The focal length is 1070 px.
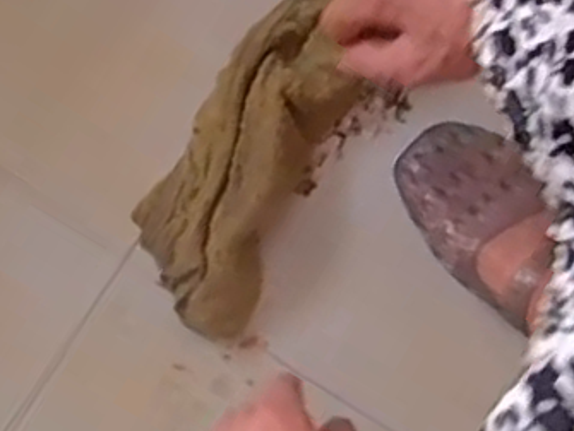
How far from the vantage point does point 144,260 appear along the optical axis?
2.208 feet

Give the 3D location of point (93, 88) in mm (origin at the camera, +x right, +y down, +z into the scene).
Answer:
(-129, -85, 723)

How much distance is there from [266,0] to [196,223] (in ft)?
0.54

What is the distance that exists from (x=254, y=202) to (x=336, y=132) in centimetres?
7.2

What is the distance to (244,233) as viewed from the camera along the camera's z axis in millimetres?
652

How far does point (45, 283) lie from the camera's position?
696 millimetres

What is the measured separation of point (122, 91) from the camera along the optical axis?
721 millimetres

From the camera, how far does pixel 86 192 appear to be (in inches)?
27.60

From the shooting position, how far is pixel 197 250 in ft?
2.11

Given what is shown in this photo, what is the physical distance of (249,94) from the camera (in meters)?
0.68

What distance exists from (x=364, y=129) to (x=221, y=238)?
0.382 feet

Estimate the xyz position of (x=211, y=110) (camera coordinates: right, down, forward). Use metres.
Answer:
(-0.049, -0.068, 0.694)

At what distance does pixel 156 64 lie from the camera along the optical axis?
72.3 cm

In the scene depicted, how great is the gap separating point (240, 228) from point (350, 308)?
0.09 metres

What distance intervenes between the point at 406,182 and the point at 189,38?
0.19m

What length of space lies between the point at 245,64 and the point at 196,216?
4.13 inches

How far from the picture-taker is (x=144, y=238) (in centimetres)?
67.8

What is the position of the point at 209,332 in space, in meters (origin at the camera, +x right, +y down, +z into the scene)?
(-0.047, 0.072, 0.655)
